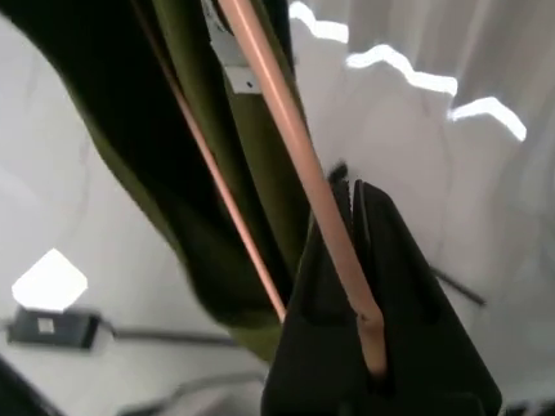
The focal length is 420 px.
Query: At what distance from the camera does the surface at x=478, y=113 appear?
Result: 128.4 centimeters or so.
Query: At what distance from the camera does the surface at x=155, y=334 appear?
Result: 112.8 centimeters or so.
Query: At what distance from the camera does the surface at x=529, y=37 appear?
Result: 99.4 centimeters or so.
Query: At what distance from the camera does the surface at x=498, y=13 appear?
Result: 99.0 centimeters or so.
